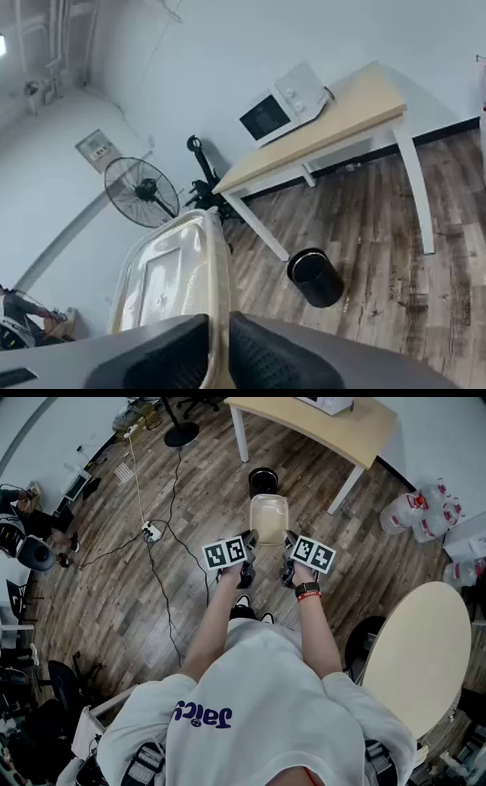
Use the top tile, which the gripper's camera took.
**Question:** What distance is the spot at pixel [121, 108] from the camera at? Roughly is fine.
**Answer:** Roughly 2.8m.

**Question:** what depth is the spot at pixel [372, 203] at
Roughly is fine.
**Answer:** Roughly 1.4m.

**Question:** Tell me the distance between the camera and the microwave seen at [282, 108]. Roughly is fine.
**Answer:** Roughly 1.0m.

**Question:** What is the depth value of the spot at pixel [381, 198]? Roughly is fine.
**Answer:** Roughly 1.3m.

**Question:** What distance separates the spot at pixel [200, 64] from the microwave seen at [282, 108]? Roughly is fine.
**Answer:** Roughly 1.4m.

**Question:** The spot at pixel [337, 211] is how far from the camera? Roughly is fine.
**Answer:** Roughly 1.6m.

